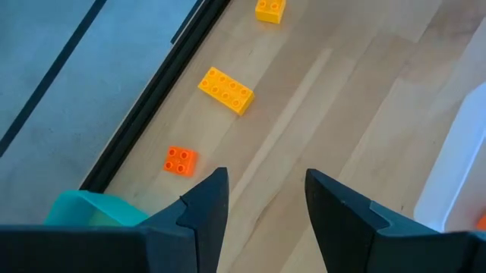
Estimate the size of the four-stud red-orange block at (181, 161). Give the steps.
Actual size ≈ 3.6 cm
Edges: (166, 158), (194, 164)
Size in the image = √((194 - 166)² + (164 - 158)²) = 29 px
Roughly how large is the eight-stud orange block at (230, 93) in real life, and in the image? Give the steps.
Actual size ≈ 6.8 cm
Edges: (205, 76), (248, 105)
Size in the image = √((248 - 205)² + (105 - 76)²) = 52 px
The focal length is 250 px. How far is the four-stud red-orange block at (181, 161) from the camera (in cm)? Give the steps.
Distance from the camera = focal length · actual size / size in the image = 250 · 3.6 / 29 = 31.0 cm
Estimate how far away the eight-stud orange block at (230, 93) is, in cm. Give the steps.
Distance from the camera = focal length · actual size / size in the image = 250 · 6.8 / 52 = 32.7 cm
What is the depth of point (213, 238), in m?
0.08
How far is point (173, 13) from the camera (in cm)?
131.9
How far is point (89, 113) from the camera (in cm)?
127.5
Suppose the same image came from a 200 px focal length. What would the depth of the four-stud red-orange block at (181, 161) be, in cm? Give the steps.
Distance from the camera = focal length · actual size / size in the image = 200 · 3.6 / 29 = 24.8 cm
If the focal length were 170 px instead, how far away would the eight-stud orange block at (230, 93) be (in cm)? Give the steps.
Distance from the camera = focal length · actual size / size in the image = 170 · 6.8 / 52 = 22.2 cm
